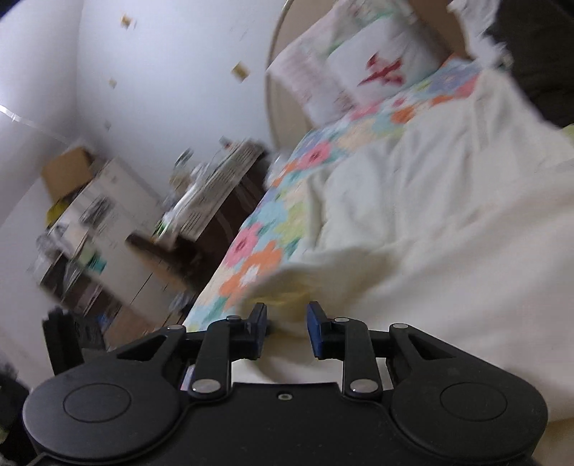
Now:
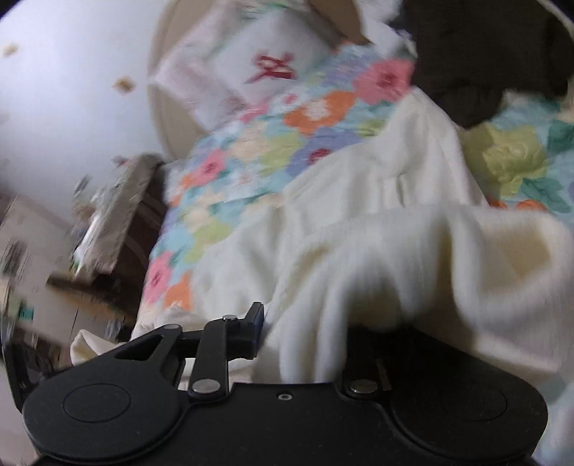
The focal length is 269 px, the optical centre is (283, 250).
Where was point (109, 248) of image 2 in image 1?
[199, 218]
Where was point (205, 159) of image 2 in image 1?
[310, 148]
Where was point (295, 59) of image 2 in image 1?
[403, 65]
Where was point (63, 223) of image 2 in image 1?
[156, 194]
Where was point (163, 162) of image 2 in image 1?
[267, 152]
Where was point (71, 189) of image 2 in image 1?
[174, 158]
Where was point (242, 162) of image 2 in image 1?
[347, 152]
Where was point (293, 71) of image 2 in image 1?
[402, 76]
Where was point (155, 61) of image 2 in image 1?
[271, 52]
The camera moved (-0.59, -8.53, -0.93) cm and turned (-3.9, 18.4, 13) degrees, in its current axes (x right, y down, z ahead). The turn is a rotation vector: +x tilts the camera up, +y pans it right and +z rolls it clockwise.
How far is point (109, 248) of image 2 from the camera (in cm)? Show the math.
In image 1: (199, 218)
Lens distortion: too large to triangulate
Estimated depth ≈ 105.2 cm
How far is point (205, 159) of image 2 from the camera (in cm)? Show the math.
In image 1: (310, 148)
Lens distortion: too large to triangulate
Estimated depth ≈ 85.1 cm
